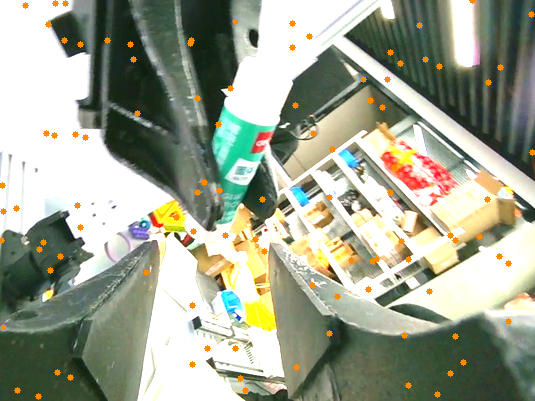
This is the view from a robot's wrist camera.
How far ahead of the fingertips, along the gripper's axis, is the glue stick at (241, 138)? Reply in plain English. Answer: Something like 1.6 cm.
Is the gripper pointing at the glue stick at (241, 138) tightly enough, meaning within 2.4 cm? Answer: no
